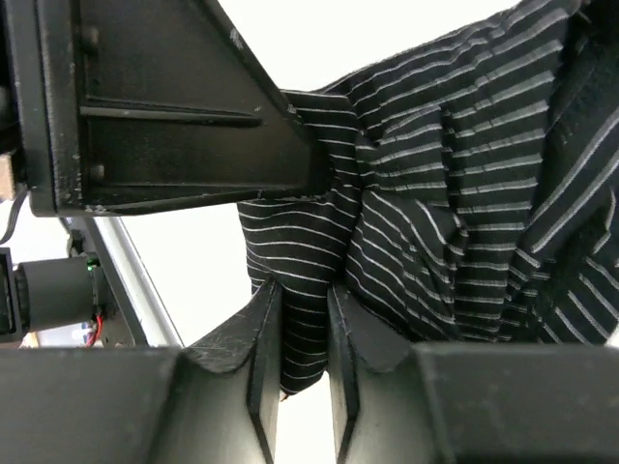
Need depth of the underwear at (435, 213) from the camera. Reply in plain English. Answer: Depth: 9.8 centimetres.
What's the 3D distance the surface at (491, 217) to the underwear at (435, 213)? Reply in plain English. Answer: It's about 1.3 centimetres.
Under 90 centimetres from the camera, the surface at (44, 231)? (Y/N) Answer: Y
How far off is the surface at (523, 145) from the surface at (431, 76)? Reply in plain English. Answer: Around 3.1 centimetres.
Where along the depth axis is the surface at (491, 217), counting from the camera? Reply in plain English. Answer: Estimated at 9.4 centimetres.
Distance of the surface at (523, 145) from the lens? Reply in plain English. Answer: It's roughly 8.9 centimetres from the lens.
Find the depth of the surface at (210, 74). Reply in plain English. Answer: Maybe 9.7 centimetres.
